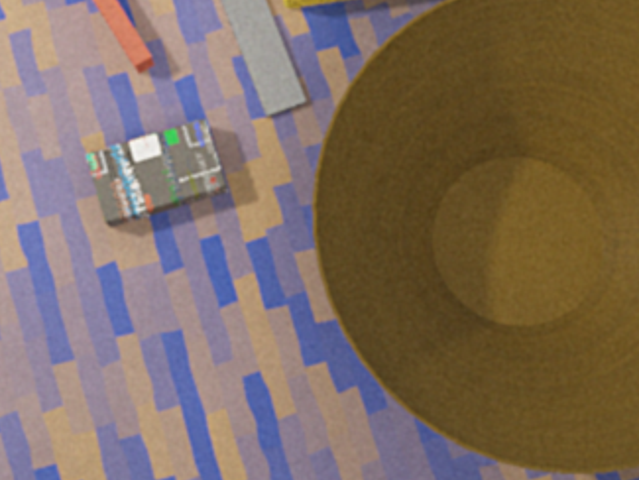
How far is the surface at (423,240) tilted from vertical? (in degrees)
About 42°.
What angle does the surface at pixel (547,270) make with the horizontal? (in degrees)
About 0°.
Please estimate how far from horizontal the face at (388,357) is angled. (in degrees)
About 55°.
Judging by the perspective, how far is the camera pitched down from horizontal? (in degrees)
About 81°.
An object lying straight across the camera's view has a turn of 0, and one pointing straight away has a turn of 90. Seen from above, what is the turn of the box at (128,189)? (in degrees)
About 18°.
